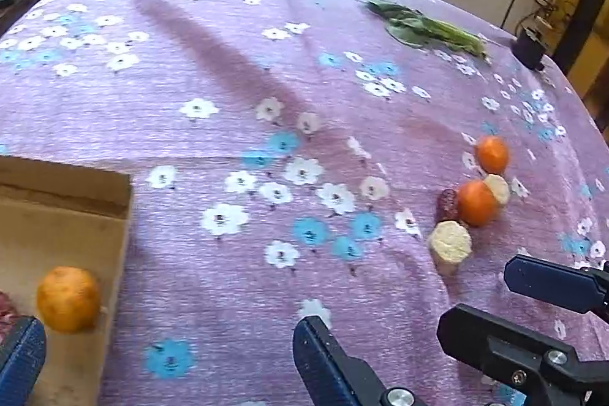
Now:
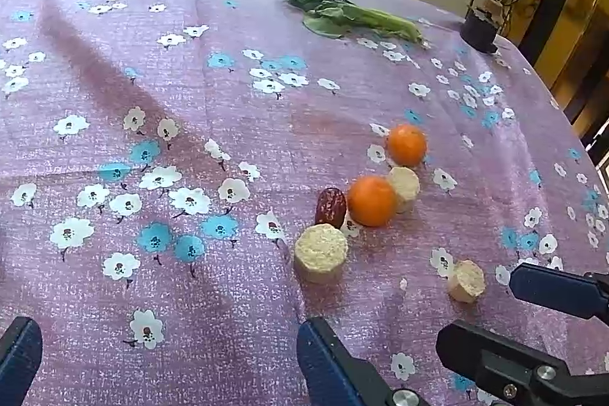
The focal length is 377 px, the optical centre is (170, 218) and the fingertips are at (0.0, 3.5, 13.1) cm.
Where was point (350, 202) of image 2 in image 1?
[460, 202]
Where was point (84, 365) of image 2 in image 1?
[259, 355]
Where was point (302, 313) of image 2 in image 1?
[447, 303]
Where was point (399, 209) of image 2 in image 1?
[494, 212]
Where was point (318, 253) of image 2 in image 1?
[450, 246]
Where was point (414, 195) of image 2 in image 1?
[506, 200]
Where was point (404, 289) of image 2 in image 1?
[502, 281]
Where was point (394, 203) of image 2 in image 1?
[492, 206]
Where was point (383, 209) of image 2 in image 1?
[485, 211]
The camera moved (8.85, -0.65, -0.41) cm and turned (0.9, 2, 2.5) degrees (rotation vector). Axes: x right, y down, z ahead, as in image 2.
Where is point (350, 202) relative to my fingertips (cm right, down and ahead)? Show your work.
Same point in image 1: (460, 202)
Lens distortion: too large to triangulate
Depth by eye ≈ 22.9 cm
Right of the camera ≈ 11.9 cm
Down from the camera ≈ -1.1 cm
From the fingertips = (right, down, depth) − fingertips = (11.9, -1.1, 22.9) − (0.0, 3.5, 13.1) = (11.9, -4.6, 9.8) cm
Would closing now pinch that exact spot? no
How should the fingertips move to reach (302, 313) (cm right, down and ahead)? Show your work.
Same point in image 1: (447, 303)
Lens distortion: too large to triangulate
Depth by eye ≈ 19.5 cm
Right of the camera ≈ 7.3 cm
Down from the camera ≈ 5.3 cm
From the fingertips = (right, down, depth) − fingertips = (7.3, 5.3, 19.5) − (0.0, 3.5, 13.1) = (7.3, 1.8, 6.4) cm
Would closing now pinch that exact spot? no
